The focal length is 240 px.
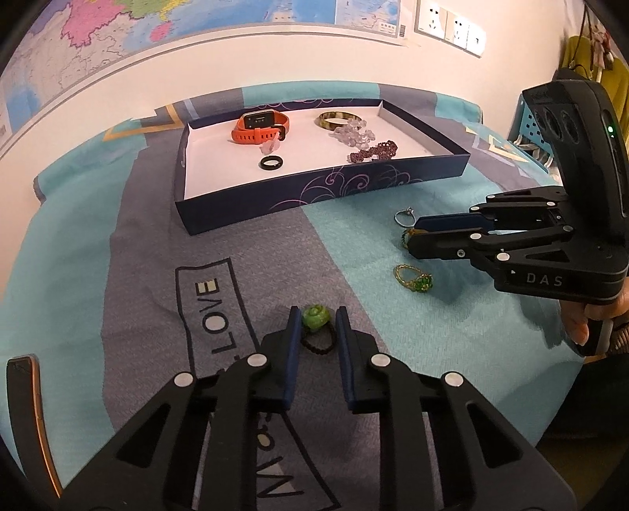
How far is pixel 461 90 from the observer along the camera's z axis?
43.8 cm

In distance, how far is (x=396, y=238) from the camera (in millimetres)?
172

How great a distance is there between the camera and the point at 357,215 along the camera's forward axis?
0.607ft

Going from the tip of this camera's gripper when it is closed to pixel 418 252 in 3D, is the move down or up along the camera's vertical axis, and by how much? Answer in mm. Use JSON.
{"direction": "up", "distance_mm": 36}

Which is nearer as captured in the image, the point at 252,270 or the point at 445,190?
the point at 252,270

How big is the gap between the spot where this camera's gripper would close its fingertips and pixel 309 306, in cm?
0.7

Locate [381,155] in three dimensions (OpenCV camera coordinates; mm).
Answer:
(72, -109, 246)

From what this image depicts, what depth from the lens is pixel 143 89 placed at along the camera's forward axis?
0.234 meters

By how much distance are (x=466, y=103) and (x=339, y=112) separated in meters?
0.434

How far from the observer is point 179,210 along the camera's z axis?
0.143 m

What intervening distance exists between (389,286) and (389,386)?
86 millimetres

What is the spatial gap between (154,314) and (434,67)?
2.093ft

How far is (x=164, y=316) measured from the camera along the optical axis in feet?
0.396

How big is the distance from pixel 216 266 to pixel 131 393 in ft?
0.327

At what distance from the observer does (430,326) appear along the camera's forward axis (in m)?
0.128

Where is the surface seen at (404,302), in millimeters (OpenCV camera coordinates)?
(53, 30, 139)

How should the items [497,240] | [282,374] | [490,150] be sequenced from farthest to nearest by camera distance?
[490,150] > [497,240] > [282,374]

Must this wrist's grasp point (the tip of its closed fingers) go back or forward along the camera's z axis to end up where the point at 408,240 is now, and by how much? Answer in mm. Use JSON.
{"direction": "forward", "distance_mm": 30}

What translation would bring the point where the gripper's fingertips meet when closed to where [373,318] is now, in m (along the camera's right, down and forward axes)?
(0.032, 0.002, 0.001)

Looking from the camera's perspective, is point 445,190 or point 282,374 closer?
point 282,374

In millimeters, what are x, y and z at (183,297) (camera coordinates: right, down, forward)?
(-81, 27, 130)

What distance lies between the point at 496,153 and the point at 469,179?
0.178 metres

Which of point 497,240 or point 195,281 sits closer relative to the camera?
point 497,240

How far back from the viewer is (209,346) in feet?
0.372

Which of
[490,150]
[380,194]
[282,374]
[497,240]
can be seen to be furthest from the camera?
[490,150]

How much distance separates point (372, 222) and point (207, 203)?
121mm

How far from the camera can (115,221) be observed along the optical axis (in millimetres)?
170
